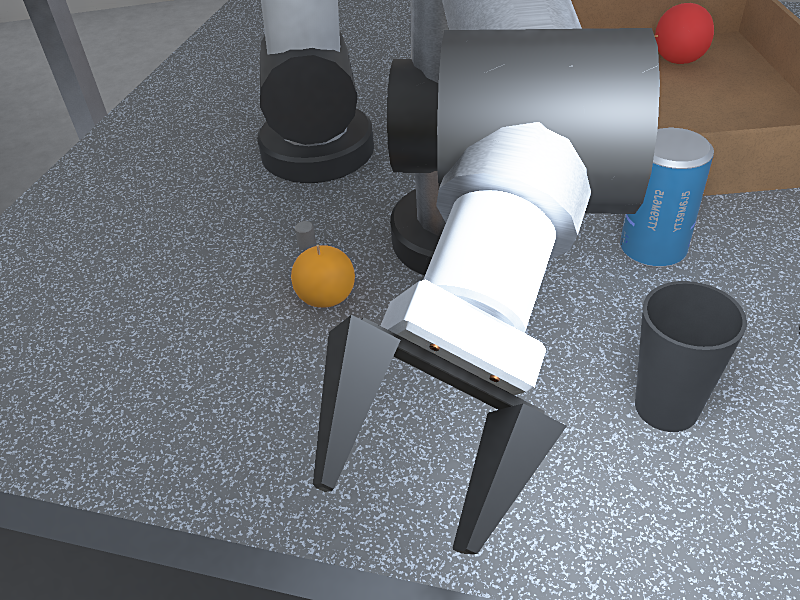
<question>Distance to the can seen at (x=669, y=200) exceeds distance to the cup seen at (x=680, y=366) by how much? Use inches.</question>
<answer>5.8</answer>
<question>Pixel (x=743, y=44) vs pixel (x=391, y=200): is the first one farther from the camera?</question>
<answer>yep</answer>
<question>What distance is pixel (x=283, y=305) from the camera at? Use inches.</question>
<answer>28.4</answer>
<question>what depth is pixel (x=728, y=126) at
Use inches.</question>
<answer>35.7</answer>
<question>Guess how far the cylinder seen at (x=305, y=235) is from the lens. Use inches.</question>
<answer>30.2</answer>
<question>Please determine how far apart the can seen at (x=669, y=200) and the cup seen at (x=680, y=366) are. Use inches.</question>
<answer>8.1</answer>
<question>Work out how far pixel (x=391, y=200) is from the cylinder seen at (x=305, y=235). Use inches.</question>
<answer>4.9</answer>
<question>Is the camera closer to pixel (x=398, y=179) than to pixel (x=679, y=131)?</question>
<answer>nope</answer>
